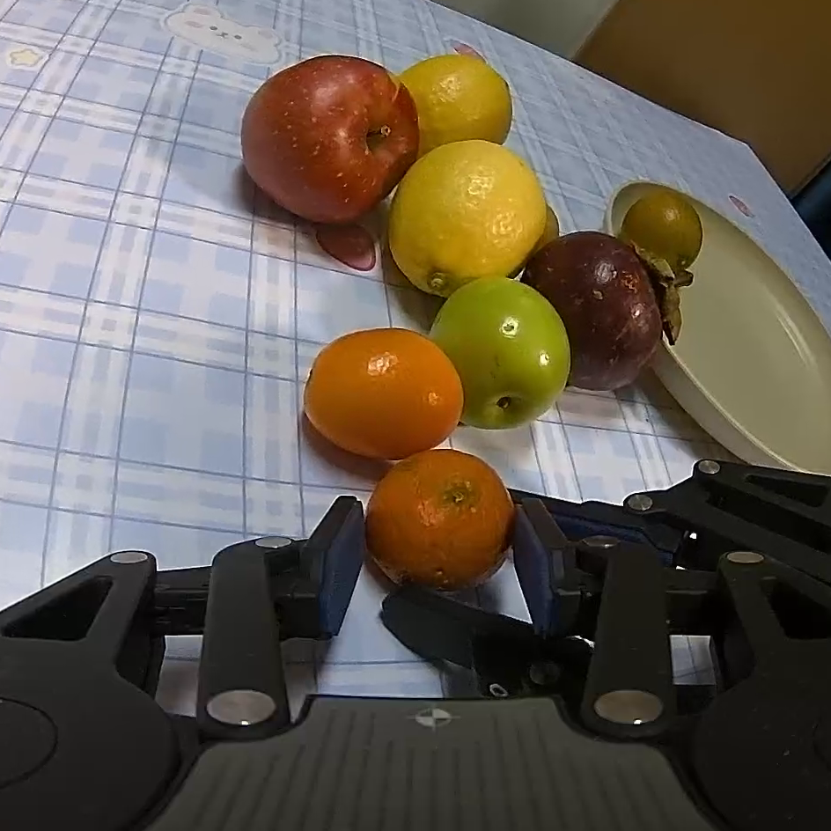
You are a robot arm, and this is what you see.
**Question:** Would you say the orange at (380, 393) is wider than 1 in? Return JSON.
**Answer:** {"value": true}

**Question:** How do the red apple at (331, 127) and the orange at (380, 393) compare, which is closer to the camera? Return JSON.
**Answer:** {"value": "orange"}

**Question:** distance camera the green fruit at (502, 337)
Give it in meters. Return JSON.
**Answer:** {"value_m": 0.194}

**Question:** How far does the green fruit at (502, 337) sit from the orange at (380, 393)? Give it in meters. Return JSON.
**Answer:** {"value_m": 0.045}

